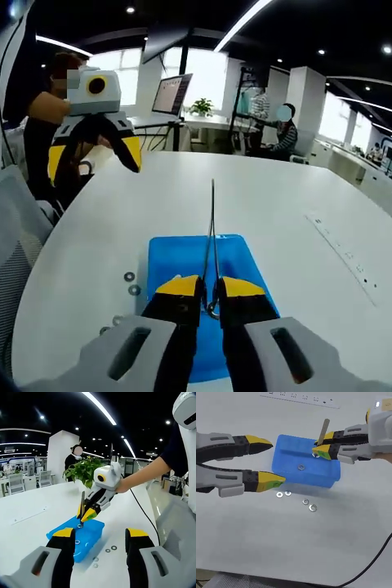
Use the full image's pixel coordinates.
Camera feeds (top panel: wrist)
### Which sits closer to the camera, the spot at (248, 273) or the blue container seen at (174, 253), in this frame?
The spot at (248, 273) sits closer.

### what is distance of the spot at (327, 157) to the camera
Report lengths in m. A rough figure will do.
Somewhere near 2.31 m.

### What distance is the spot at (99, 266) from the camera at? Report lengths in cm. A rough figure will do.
21 cm.

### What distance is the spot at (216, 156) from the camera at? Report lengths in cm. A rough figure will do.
That's 72 cm.

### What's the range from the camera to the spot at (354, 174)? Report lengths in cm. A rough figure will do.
219 cm.

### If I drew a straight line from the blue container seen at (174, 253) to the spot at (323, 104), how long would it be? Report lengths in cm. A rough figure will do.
Best guess: 488 cm.

